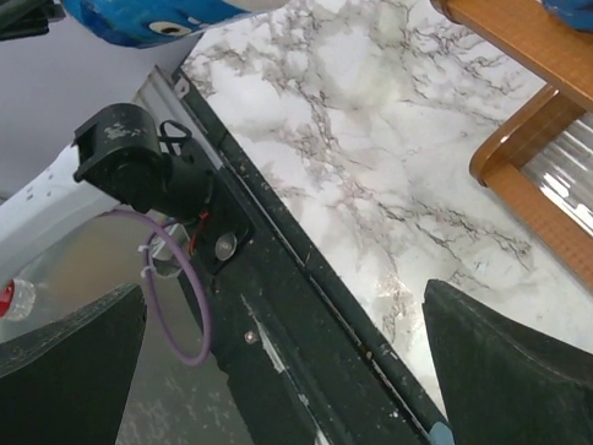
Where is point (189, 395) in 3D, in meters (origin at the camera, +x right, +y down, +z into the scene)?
(-0.105, 0.170, 0.470)

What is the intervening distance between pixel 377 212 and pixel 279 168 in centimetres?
13.3

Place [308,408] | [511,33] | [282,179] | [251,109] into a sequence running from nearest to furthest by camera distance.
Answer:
[511,33], [308,408], [282,179], [251,109]

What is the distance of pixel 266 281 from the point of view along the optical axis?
0.45 metres

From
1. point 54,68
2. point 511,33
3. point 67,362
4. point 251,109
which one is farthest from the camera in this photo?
point 54,68

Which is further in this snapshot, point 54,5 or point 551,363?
point 54,5

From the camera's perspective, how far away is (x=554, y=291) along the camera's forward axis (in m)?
0.29

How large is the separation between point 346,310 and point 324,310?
0.068 ft

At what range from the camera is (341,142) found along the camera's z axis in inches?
17.49

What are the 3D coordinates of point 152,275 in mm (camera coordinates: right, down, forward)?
(-170, 62, 570)

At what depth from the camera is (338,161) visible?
1.443ft

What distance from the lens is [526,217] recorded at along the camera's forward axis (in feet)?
0.96

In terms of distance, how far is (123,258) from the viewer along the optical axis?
2.063 feet

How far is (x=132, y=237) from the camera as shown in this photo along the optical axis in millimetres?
628

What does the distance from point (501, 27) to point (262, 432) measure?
0.35 metres

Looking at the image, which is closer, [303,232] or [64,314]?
[303,232]

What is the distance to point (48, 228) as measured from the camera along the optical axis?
1.571ft

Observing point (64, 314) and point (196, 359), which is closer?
point (196, 359)

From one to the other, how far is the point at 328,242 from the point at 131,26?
0.791 ft

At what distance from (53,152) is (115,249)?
0.21 m

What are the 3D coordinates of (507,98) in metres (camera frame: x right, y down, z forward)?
(0.156, -0.091, 0.351)

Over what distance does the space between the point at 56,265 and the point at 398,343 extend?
602 millimetres

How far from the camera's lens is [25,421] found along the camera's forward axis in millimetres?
84
